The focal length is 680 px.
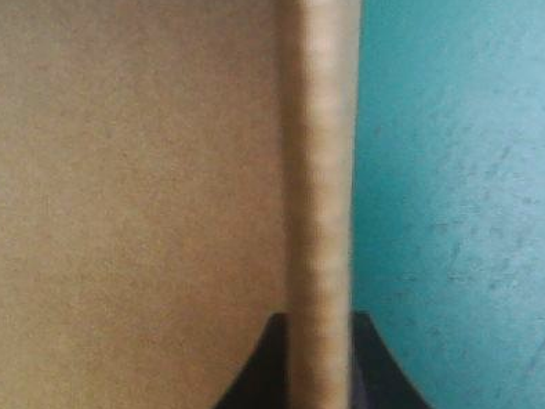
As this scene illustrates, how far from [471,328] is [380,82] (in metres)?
0.10

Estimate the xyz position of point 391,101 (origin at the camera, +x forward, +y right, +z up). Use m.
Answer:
(0.275, 0.048, 0.042)

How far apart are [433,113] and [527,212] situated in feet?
0.17

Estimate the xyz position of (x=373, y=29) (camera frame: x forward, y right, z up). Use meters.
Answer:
(0.282, 0.042, 0.073)

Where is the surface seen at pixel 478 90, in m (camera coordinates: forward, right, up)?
(0.266, 0.082, 0.045)

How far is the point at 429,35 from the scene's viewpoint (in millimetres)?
275

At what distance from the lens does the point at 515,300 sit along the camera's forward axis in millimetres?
249

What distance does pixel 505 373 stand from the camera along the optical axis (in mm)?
246

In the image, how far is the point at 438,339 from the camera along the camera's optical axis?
0.25 metres

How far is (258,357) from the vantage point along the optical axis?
0.10m

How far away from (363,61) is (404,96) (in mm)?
23

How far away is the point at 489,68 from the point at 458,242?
0.232 ft

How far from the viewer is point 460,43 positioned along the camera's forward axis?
271 millimetres

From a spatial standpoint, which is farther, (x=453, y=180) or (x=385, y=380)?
(x=453, y=180)

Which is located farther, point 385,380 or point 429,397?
point 429,397

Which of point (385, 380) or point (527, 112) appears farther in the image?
point (527, 112)

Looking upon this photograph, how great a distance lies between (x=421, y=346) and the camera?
25.5 centimetres

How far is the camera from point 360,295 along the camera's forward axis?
0.26 m

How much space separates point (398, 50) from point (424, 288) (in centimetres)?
9.8

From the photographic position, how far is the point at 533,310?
0.25 m
